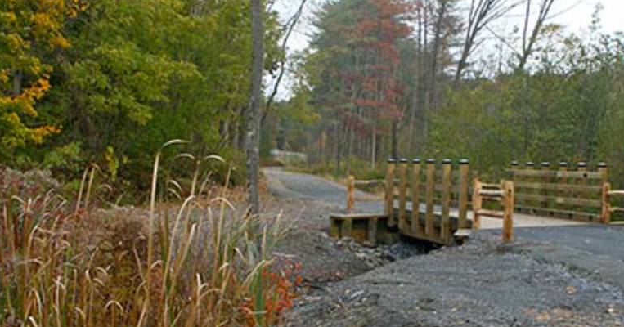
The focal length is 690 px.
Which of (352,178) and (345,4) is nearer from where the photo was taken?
(352,178)

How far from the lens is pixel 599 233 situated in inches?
389

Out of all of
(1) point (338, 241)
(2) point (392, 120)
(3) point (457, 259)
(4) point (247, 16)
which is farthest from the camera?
(2) point (392, 120)

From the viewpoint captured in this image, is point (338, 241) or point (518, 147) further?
point (518, 147)

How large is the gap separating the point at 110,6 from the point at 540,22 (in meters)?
14.5

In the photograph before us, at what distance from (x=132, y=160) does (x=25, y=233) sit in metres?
12.4

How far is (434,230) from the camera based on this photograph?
11.6m

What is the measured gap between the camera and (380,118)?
35119mm

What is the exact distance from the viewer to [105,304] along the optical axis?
2543mm

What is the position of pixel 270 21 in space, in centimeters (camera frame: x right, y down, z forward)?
(-102, -349, 1700)

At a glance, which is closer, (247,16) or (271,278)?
(271,278)

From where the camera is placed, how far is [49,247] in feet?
7.53

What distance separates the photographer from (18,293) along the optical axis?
7.60 feet

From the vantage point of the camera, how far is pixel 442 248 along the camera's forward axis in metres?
9.99

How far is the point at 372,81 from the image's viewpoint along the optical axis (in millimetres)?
35298

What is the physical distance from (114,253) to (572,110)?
15.0 meters

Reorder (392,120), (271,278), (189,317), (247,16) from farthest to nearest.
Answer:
(392,120), (247,16), (271,278), (189,317)

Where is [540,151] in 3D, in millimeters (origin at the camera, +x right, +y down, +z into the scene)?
(5826, -300, 17180)

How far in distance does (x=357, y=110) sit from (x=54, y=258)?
36.7 m

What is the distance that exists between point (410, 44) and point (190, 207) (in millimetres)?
37606

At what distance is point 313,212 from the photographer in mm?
15483

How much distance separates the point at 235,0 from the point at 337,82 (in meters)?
23.4

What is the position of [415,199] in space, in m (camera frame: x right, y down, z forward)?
(1.83, 0.63, 12.03)
